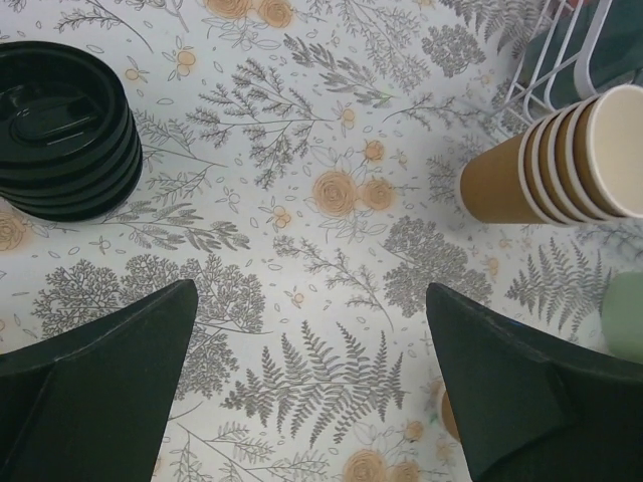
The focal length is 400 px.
Left or right: which direction should I push the paper cup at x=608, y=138 to widen its gap from the photo's centre line?
Right.
Relative to the lid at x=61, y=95, is a leftward gripper move in the camera view a move toward or away from it?
Toward.
Rotate the picture 90 degrees clockwise. Does the lid end up above or below the paper cup?
Above.
